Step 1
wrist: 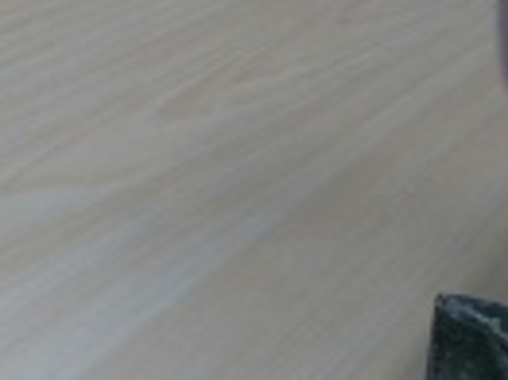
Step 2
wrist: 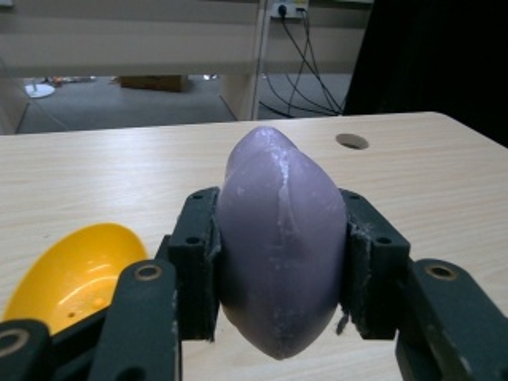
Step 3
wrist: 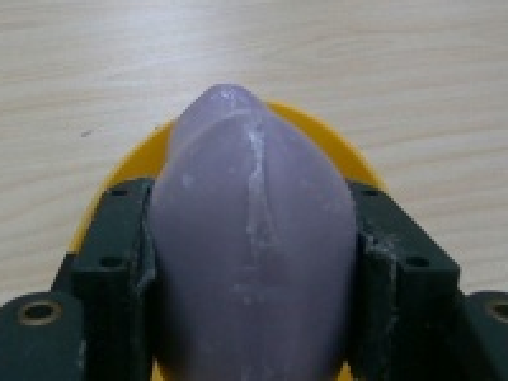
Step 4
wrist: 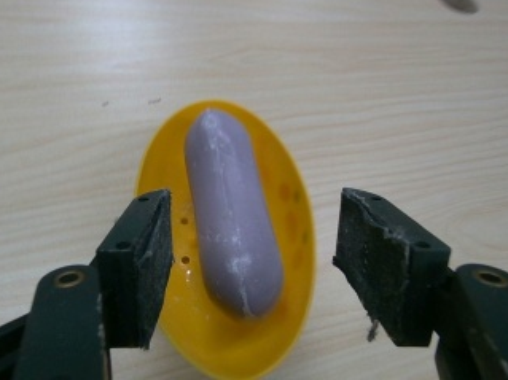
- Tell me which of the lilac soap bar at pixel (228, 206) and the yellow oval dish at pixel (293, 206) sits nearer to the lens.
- The lilac soap bar
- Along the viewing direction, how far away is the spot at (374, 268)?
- Approx. 8.7 cm
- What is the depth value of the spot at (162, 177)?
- Approx. 16.6 cm
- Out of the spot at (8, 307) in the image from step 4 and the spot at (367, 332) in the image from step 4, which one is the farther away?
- The spot at (367, 332) in the image from step 4
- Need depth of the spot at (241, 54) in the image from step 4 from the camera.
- Approx. 27.9 cm
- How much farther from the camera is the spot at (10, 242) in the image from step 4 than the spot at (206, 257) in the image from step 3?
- 9.0 cm
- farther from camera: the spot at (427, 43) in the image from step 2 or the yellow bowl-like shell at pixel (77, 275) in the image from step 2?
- The spot at (427, 43) in the image from step 2
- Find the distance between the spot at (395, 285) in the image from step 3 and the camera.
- Approx. 7.8 cm
